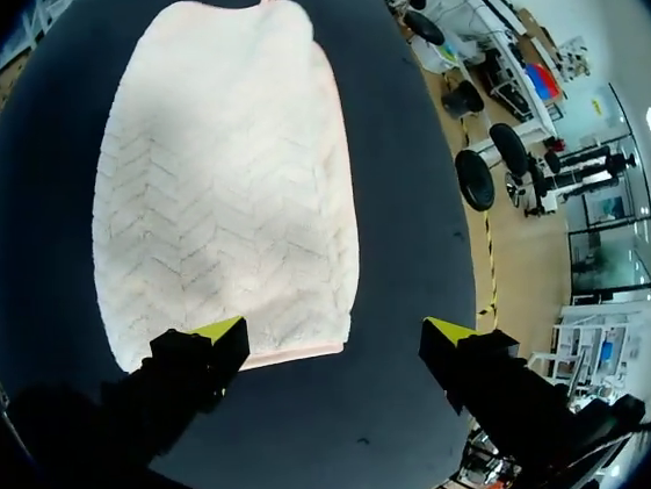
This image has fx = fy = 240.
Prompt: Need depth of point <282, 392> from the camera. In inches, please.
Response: 7.0 inches

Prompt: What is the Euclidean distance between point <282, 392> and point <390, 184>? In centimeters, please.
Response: 22.4 centimeters

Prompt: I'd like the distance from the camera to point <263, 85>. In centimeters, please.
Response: 17.9 centimeters

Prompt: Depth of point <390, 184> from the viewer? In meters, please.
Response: 0.242 meters

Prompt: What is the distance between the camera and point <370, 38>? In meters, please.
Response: 0.266 meters

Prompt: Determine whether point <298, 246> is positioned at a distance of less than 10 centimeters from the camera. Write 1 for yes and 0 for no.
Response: 0

